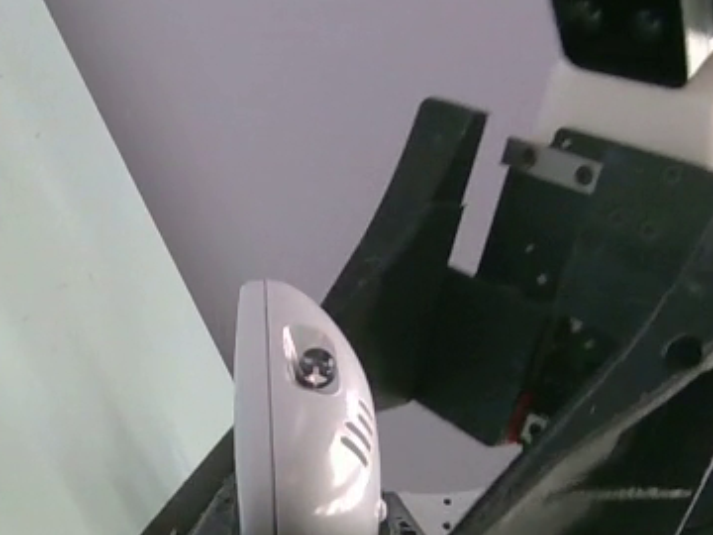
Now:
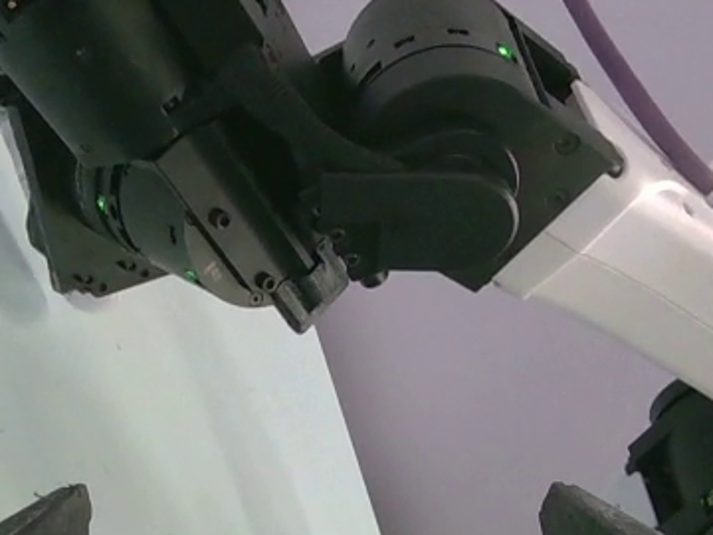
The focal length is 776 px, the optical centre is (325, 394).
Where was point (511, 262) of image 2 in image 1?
moved
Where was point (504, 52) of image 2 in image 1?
moved
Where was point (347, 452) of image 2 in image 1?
[193, 322]
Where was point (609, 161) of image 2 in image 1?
moved
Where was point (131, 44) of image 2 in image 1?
moved
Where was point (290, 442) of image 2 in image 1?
[120, 334]
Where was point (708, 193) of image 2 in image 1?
moved
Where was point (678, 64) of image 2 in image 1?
out of view
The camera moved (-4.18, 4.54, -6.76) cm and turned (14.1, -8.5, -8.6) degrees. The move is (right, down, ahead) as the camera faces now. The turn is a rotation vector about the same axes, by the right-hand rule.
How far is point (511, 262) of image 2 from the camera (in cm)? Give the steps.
Same point in image 1: it moved, so can't triangulate
Estimated depth ≈ 24.9 cm
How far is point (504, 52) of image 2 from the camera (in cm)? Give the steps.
Same point in image 1: it moved, so can't triangulate
Estimated depth ≈ 21.6 cm
